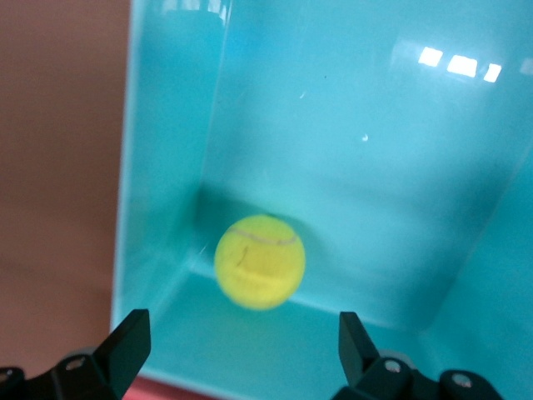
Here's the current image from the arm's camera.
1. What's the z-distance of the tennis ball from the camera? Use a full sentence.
The camera sees the tennis ball at a depth of 24.2 centimetres.
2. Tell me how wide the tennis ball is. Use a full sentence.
The real width of the tennis ball is roughly 7.2 centimetres.
